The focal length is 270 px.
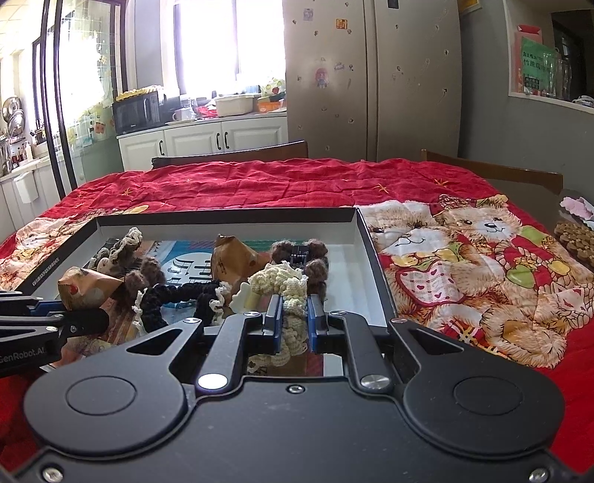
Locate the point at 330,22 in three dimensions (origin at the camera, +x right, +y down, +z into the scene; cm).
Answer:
(16.7, -100.4, 103.0)

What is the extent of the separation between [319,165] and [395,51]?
1014 mm

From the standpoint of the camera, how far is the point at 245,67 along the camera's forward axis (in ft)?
6.212

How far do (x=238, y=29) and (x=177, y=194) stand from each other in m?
2.041

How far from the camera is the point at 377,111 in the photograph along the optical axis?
48.29 inches

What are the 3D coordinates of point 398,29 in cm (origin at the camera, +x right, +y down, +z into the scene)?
(50.4, -99.2, 100.9)

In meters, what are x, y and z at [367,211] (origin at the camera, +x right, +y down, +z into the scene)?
(0.092, -0.028, 0.343)

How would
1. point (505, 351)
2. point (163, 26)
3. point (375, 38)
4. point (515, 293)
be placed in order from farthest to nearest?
point (163, 26), point (375, 38), point (515, 293), point (505, 351)

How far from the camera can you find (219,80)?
1.956 meters

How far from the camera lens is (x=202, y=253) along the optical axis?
0.869 feet

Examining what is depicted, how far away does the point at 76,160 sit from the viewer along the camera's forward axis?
148.5 cm

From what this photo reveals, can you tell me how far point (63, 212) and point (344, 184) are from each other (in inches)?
22.36

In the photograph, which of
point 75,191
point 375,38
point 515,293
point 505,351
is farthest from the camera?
point 375,38

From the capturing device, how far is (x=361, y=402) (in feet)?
0.162

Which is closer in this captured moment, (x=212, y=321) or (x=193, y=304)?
(x=212, y=321)

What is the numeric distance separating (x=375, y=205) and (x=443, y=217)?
9.3cm

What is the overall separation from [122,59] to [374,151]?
2222 mm

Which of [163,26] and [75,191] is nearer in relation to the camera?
[75,191]

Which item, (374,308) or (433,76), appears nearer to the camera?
(374,308)

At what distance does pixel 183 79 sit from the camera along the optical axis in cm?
195.4

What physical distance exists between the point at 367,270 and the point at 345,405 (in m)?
0.168

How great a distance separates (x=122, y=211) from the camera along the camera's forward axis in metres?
0.405

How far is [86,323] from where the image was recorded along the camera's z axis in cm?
14.8
